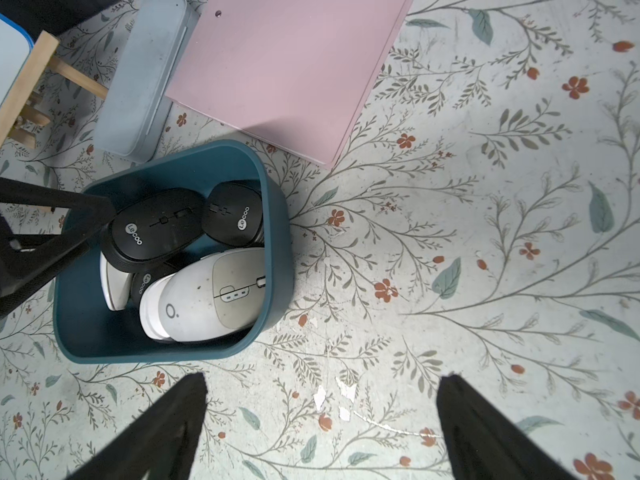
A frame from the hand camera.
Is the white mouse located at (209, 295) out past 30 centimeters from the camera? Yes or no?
No.
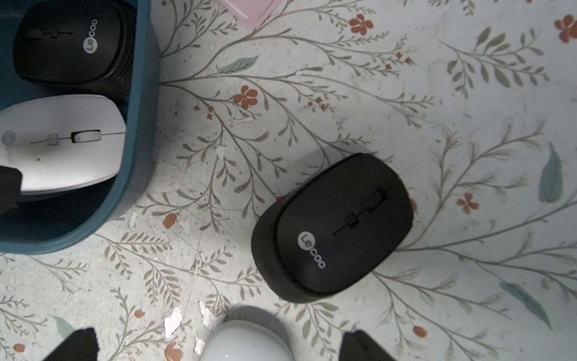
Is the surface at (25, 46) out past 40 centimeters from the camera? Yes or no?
No.
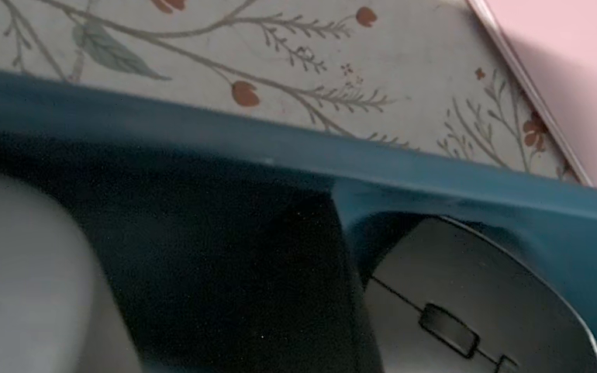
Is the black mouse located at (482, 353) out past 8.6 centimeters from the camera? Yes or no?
Yes.
